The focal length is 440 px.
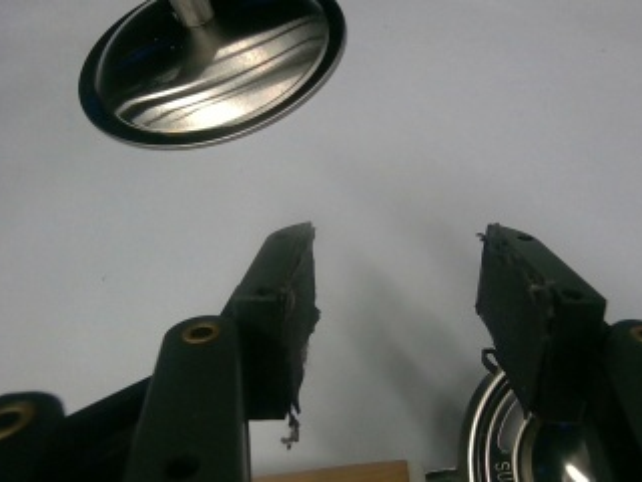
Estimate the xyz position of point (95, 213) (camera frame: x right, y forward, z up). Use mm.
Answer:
(-98, 198, 12)

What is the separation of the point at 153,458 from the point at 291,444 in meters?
0.094

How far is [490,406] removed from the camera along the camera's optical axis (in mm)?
117

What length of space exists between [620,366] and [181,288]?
0.146m

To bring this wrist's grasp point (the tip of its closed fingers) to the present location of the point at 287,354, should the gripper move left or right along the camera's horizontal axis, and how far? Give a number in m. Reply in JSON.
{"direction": "left", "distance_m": 0.023}

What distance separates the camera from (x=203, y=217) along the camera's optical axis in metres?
0.185

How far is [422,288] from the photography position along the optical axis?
15.1cm

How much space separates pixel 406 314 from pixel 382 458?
0.150ft

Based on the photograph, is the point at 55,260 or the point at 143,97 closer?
the point at 55,260

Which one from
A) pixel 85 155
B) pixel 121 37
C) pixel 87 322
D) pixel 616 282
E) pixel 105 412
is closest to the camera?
pixel 105 412

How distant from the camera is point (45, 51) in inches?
10.82

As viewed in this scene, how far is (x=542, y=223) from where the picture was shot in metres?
0.155

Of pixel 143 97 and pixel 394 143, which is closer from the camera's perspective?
pixel 394 143

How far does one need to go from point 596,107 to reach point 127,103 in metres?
0.222

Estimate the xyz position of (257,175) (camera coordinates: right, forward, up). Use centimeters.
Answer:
(-2.7, 19.2, 2.8)

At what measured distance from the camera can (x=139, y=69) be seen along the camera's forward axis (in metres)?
0.236

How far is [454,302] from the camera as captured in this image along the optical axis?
0.481 feet

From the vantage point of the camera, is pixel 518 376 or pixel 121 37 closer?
pixel 518 376

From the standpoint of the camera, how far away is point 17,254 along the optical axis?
0.637ft

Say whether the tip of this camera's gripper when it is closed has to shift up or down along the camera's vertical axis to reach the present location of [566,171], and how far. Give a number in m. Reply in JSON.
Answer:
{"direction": "up", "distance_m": 0.034}

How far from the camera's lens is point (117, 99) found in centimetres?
23.1

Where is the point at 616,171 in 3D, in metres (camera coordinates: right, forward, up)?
(0.115, 0.160, 0.027)

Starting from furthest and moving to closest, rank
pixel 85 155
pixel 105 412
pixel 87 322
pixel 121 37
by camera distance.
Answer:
pixel 121 37, pixel 85 155, pixel 87 322, pixel 105 412

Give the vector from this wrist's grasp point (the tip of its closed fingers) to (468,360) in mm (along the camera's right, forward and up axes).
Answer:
(30, 25, -32)

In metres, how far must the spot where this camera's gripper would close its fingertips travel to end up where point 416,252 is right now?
0.051

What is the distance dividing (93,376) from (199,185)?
0.278 ft

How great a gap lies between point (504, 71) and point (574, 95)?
34 millimetres
